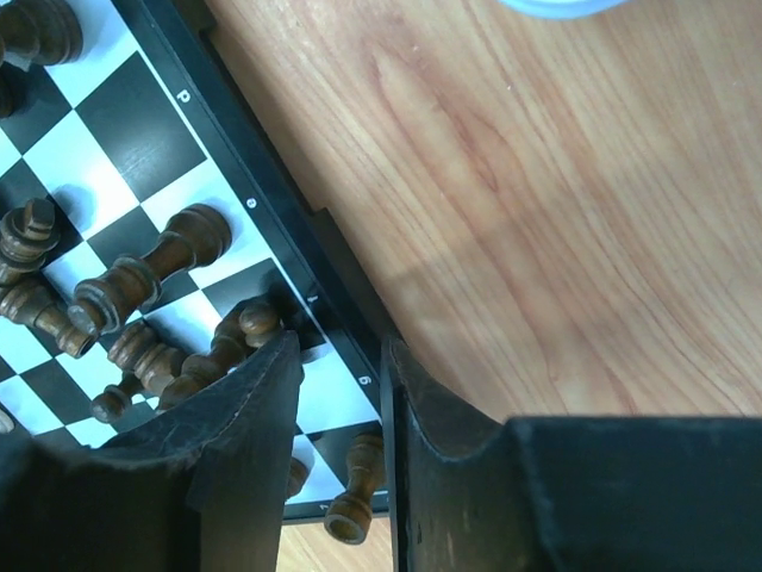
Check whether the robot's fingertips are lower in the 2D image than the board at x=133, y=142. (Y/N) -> Y
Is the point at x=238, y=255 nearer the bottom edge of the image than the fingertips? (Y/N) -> N
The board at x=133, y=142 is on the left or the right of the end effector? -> left
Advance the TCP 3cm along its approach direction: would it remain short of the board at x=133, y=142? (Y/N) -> Y
